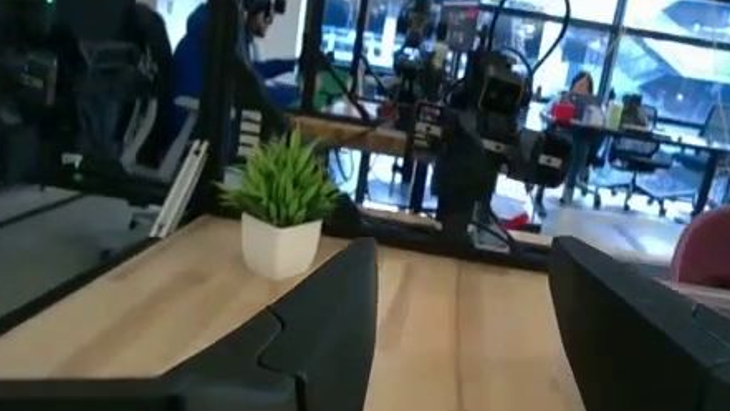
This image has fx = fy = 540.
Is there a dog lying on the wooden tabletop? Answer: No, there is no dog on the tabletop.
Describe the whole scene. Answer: Two dark gripper fingers reach over a light wooden tabletop, where a green plant sits in a white pot. Behind it are black frames and robotic equipment. Further back is an office-like space with people, desks, chairs and large windows.
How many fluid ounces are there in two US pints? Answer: There are 32 US fluid ounces in two US pints.
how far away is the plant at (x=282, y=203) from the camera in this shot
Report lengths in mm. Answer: 600
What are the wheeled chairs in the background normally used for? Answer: They are normally used for sitting on while working at a desk.
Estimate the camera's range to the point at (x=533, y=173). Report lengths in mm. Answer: 568
